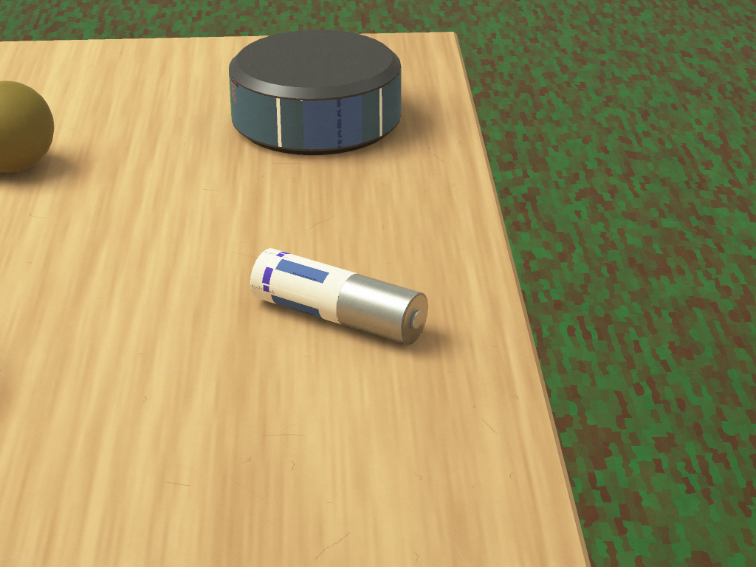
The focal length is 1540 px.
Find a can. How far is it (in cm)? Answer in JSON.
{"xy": [315, 91], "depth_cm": 72.3}
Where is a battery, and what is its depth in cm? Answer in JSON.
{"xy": [339, 296], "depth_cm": 59.1}
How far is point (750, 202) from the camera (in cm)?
277.4
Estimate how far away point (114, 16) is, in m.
3.636
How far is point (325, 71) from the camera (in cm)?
74.0
